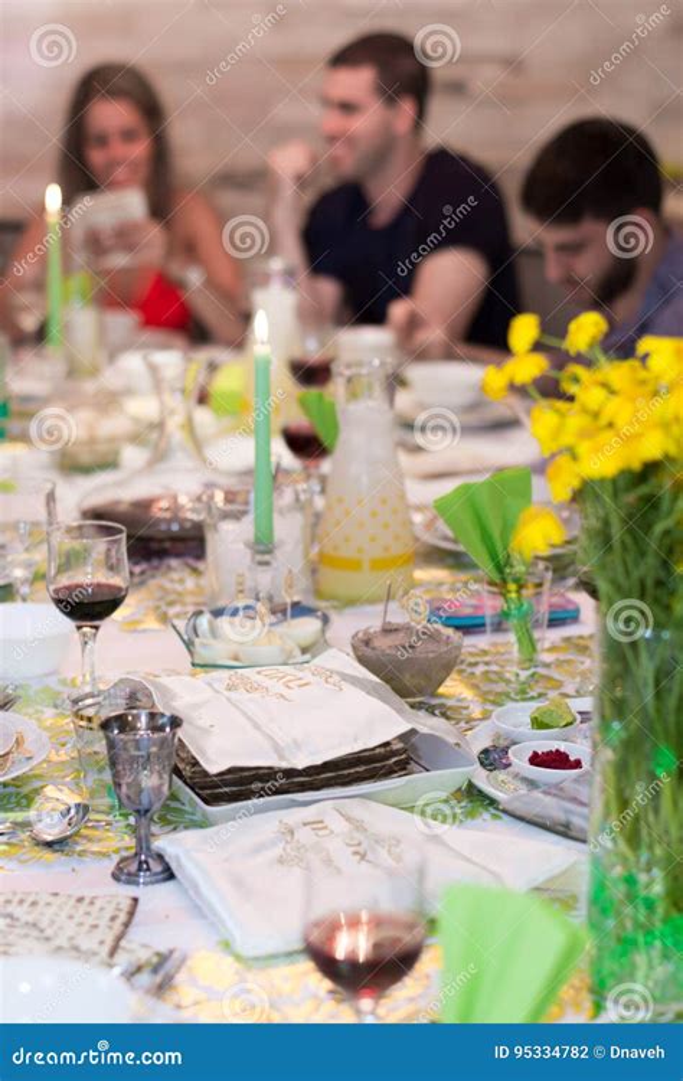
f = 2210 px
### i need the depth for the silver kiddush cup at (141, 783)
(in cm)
175.3 centimetres

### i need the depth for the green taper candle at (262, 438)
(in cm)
223.3 centimetres

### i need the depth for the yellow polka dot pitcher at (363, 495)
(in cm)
248.3 centimetres

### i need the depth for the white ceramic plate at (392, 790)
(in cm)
185.9 centimetres

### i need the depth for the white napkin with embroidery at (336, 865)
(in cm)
170.9 centimetres

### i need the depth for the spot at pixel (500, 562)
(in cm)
225.4 centimetres

